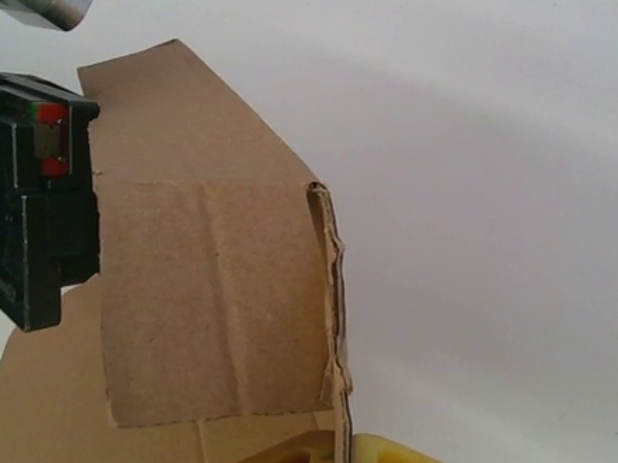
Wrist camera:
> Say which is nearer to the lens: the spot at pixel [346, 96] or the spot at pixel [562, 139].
the spot at pixel [562, 139]
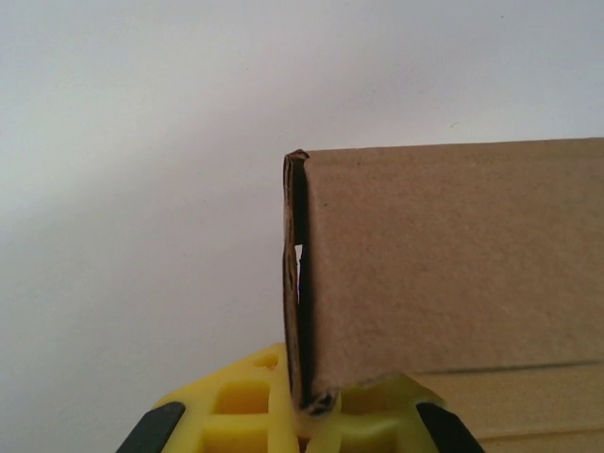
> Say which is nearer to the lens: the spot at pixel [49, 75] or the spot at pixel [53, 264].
the spot at pixel [53, 264]
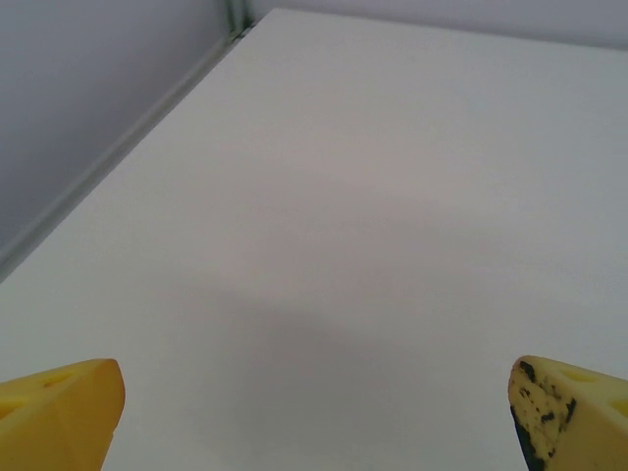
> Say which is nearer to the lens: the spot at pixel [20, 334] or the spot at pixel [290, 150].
the spot at pixel [20, 334]
